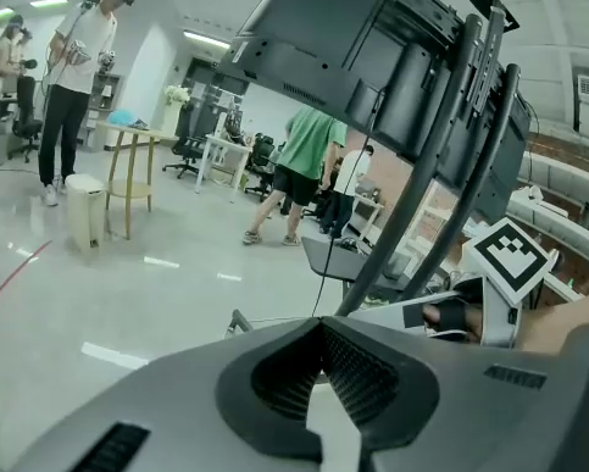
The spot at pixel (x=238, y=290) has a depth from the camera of 96.4 cm.
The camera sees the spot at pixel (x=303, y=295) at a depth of 112.8 cm.
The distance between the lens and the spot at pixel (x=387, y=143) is 32.7 cm.
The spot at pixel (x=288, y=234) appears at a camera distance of 169.0 cm.
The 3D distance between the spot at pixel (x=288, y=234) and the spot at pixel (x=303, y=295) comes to 69.1 cm.
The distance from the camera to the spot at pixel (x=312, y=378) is 9.6 cm.
